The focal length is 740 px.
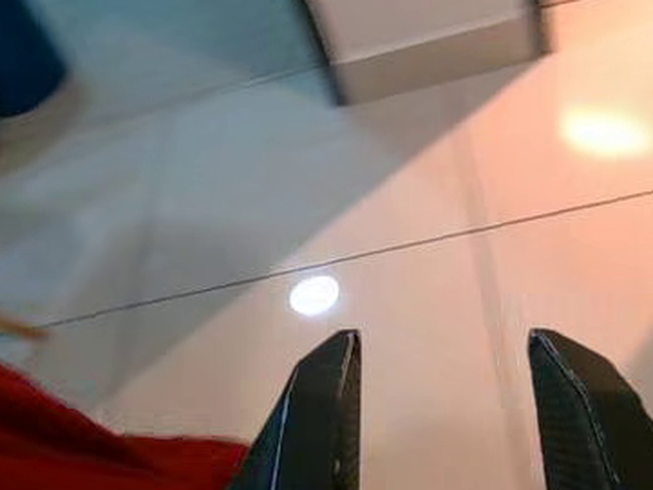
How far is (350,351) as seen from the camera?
102 millimetres

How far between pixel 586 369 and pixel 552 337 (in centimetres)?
1.2

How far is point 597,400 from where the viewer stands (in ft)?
0.270

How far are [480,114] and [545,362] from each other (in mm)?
1082

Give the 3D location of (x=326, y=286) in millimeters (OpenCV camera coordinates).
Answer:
(0, 59, 1041)

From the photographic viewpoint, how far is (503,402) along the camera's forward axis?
2.774ft

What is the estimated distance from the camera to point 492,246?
38.39 inches

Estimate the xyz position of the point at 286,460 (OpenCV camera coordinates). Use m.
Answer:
(-0.004, 0.023, 0.078)

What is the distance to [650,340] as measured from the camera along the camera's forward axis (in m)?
0.828

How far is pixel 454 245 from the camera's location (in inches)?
39.16

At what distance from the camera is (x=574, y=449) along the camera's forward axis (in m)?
0.082

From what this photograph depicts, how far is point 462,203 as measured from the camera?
1032 millimetres

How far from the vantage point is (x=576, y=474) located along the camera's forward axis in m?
0.080

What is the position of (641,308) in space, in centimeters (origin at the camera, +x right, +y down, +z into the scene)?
(37.8, 7.6, 85.2)
